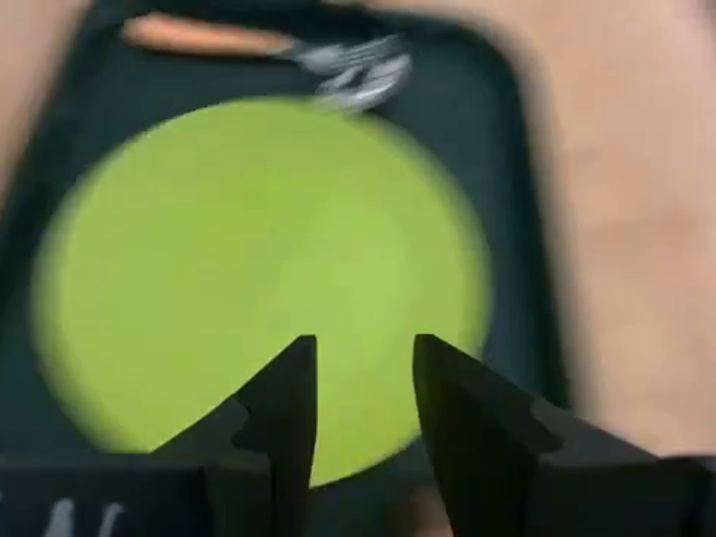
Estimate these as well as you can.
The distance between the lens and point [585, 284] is 12.7 in.
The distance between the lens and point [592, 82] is 16.3 in.
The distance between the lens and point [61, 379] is 9.4 in.
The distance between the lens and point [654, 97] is 16.5 in.
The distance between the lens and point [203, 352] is 9.8 in.
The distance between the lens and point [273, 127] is 11.9 in.
